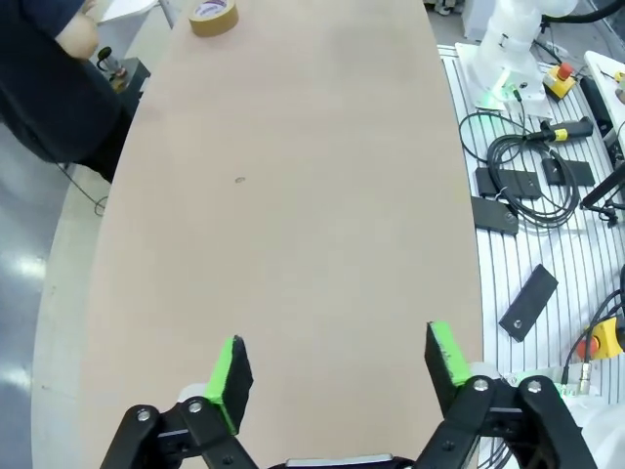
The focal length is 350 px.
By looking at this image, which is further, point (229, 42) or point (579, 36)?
point (579, 36)

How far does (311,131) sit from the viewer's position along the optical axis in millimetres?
559

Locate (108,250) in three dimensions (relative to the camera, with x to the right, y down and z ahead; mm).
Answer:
(-328, 19, 511)

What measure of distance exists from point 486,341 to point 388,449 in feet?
0.963

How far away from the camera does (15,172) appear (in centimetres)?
172.3

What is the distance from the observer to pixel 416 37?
24.91 inches

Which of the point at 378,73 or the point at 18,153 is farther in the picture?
the point at 18,153

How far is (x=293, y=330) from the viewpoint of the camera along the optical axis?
0.455 meters

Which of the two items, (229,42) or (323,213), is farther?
(229,42)

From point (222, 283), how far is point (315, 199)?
0.594 ft

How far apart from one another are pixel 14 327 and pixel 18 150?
124.0 centimetres

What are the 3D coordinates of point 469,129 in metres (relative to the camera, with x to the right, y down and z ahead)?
(0.359, -0.247, 0.719)

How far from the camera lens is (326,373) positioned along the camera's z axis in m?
0.434

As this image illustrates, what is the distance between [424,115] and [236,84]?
0.346 m

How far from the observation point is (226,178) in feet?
1.764

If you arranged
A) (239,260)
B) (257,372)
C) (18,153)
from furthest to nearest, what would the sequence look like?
(18,153) > (239,260) > (257,372)

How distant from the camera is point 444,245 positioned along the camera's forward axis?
1.579ft

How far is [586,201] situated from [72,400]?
193.7 cm

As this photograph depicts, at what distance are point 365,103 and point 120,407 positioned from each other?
0.629 meters

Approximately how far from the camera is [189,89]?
616mm

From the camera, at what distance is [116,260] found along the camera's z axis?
1.656 ft

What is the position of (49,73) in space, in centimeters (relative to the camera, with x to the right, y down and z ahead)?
(-58.3, -36.8, 57.0)

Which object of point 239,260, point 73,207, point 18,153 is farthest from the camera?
point 18,153
